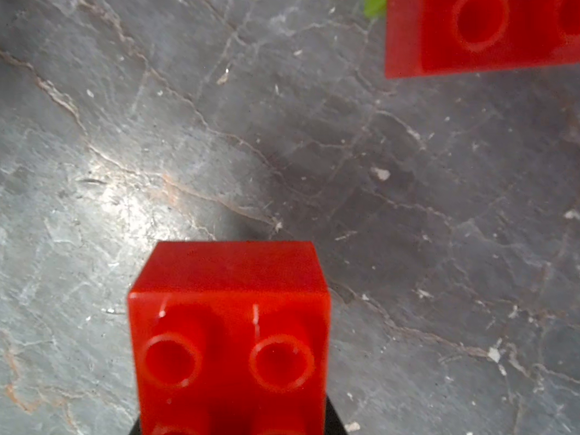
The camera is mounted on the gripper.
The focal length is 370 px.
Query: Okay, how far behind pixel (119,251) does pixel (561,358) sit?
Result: 22 mm
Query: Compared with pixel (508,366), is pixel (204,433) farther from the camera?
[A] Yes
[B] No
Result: [B] No
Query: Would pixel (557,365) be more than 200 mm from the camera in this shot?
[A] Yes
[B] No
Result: [B] No
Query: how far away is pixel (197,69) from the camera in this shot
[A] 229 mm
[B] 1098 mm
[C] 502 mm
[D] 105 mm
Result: [D] 105 mm
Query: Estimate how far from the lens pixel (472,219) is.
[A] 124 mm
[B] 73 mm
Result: [A] 124 mm
